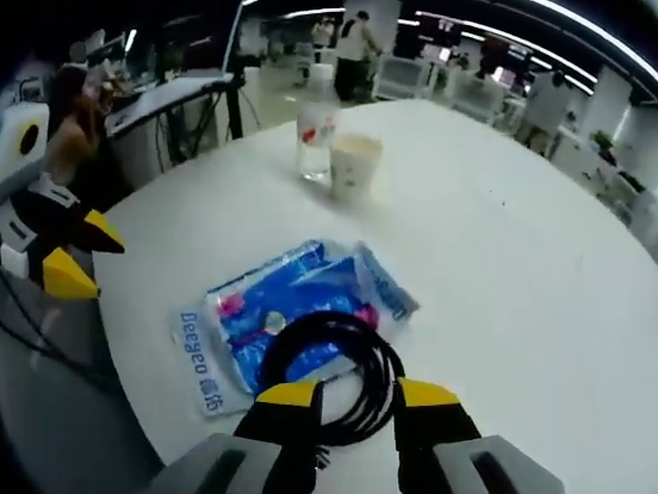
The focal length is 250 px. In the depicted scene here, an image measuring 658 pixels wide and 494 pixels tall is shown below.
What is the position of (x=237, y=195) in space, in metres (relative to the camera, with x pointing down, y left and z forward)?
(-0.079, 0.139, 0.361)

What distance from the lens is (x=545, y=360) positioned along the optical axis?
0.184 m

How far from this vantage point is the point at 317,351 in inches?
7.64

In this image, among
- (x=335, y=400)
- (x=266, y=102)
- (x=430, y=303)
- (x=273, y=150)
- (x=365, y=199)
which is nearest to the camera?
(x=335, y=400)

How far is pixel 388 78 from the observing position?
2147 millimetres

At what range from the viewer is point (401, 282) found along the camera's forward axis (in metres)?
0.261

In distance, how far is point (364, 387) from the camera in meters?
0.171

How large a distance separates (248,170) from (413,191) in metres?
0.279

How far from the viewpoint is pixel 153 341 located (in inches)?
7.92

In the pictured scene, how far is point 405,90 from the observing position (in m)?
2.161

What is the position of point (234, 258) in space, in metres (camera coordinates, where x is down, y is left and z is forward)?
(0.012, 0.110, 0.278)

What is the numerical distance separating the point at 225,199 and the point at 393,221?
0.805 ft

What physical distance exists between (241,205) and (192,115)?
1706 millimetres

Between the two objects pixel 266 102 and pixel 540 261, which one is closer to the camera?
pixel 540 261

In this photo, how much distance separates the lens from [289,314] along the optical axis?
0.679 ft

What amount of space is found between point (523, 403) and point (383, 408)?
15.1 centimetres

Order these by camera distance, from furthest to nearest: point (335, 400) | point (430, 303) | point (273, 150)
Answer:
1. point (273, 150)
2. point (430, 303)
3. point (335, 400)

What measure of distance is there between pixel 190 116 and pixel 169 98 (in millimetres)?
1476

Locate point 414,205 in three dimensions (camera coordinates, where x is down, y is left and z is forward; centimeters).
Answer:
(-6.2, -12.5, 35.5)

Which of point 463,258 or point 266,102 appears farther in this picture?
point 266,102

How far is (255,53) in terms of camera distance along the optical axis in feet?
11.176

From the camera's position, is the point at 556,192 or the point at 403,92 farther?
the point at 403,92

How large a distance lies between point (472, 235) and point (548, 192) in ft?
1.309
